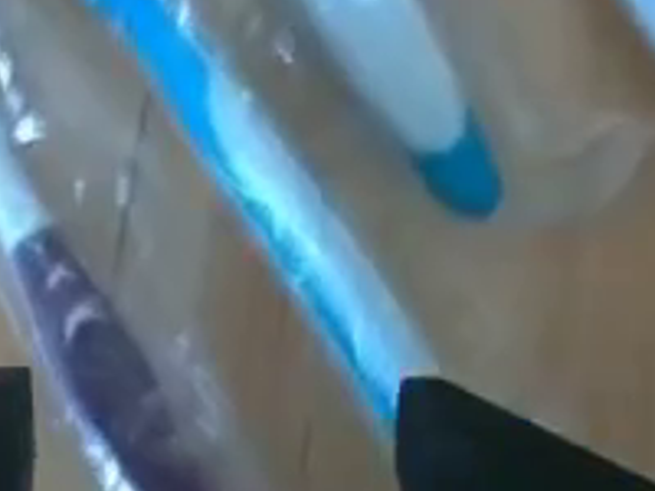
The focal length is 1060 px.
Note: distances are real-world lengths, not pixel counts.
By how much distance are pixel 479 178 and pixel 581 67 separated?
0.077 feet

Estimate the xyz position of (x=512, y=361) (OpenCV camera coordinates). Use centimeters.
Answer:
(2.4, 1.6, 15.0)

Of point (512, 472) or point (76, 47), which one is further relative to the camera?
point (76, 47)

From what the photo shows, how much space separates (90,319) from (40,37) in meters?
0.037

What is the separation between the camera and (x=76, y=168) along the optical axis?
13.3cm

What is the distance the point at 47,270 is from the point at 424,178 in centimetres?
5.1

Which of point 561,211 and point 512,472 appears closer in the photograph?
point 512,472

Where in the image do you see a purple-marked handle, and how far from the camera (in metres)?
(106, 394), 0.128 metres

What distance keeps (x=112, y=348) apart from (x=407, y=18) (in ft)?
0.182

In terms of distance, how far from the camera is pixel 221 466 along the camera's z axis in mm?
140

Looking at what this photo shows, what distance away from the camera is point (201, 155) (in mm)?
133

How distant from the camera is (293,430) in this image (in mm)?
142

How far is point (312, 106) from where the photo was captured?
0.142 metres

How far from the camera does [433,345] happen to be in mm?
147

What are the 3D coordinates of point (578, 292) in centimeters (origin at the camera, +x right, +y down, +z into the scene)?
(3.3, 0.6, 15.2)

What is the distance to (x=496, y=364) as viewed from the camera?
0.149m

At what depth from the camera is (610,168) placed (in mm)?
153
